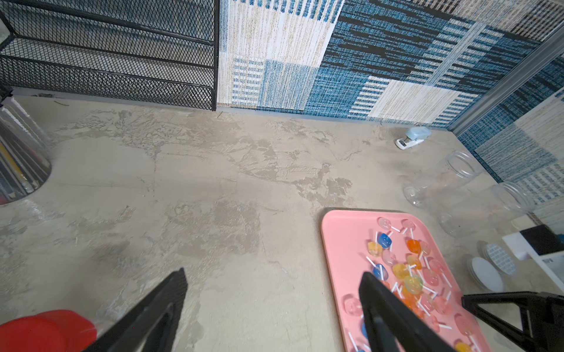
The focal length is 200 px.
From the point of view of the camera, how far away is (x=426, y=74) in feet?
1.698

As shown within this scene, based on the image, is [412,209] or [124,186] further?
[412,209]

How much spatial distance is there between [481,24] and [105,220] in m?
0.807

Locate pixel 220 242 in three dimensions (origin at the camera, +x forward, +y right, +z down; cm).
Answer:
(29.0, -7.7, 9.9)

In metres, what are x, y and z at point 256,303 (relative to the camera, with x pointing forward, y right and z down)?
(0.256, -0.022, 0.161)

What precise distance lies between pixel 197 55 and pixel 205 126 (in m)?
0.126

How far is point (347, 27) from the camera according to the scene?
0.408m

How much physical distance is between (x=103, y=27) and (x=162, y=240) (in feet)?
1.172

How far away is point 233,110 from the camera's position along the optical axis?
18.36 inches

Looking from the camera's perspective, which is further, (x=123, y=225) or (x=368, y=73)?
(x=368, y=73)

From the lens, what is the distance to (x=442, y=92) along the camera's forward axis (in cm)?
57.0

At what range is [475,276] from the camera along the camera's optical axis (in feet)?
1.135

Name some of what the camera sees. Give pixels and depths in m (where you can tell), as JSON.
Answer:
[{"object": "empty clear jar", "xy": [442, 179]}, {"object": "red lid", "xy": [46, 328], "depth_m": 0.133}]

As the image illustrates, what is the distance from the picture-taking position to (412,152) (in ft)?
1.730

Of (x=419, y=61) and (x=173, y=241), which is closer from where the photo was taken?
(x=173, y=241)

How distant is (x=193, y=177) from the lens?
341 millimetres

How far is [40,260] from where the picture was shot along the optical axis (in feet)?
0.768

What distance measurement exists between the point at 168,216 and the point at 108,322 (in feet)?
0.405
